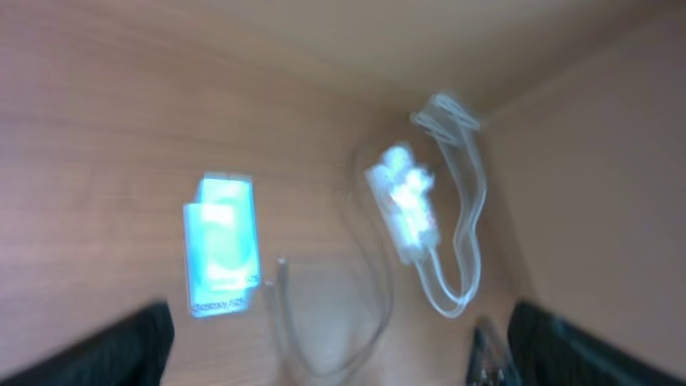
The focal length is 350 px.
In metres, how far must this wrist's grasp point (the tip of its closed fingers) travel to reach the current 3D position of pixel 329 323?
0.44

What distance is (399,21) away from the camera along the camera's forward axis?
633 mm

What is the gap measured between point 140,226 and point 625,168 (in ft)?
3.06

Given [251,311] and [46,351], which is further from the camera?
[251,311]

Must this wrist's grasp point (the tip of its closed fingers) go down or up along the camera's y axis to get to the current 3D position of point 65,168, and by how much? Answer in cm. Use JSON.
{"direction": "up", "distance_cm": 6.1}

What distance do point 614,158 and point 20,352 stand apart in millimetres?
1033

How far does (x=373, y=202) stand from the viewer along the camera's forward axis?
67.4cm

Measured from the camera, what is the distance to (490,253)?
2.869 feet

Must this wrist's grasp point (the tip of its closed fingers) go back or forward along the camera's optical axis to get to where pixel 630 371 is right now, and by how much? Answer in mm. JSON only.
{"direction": "back", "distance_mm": 37}

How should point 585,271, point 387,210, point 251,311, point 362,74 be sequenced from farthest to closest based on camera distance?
1. point 585,271
2. point 362,74
3. point 387,210
4. point 251,311

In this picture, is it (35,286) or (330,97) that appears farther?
(330,97)

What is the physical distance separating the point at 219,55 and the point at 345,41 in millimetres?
230

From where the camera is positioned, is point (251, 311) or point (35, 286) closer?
point (35, 286)

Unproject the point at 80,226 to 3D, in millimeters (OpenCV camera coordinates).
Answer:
(-278, 35, 364)

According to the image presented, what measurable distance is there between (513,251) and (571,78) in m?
0.46

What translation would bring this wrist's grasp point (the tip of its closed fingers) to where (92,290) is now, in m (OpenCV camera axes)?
(-0.254, 0.064, 0.253)

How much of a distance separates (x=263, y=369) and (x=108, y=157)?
1.033 ft

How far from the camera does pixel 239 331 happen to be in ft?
1.38

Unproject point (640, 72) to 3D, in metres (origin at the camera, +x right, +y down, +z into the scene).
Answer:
(0.649, -0.266, 0.752)

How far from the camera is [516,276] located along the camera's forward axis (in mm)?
911

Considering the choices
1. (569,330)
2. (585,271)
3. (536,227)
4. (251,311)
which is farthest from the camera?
(536,227)

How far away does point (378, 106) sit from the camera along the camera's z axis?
32.70 inches

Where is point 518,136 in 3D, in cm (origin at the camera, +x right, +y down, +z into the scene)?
(47.7, -15.7, 94.5)

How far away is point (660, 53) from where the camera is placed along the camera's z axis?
729mm

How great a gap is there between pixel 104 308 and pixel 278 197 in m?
0.26

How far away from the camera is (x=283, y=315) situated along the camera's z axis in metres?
0.47

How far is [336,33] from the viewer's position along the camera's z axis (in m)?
0.63
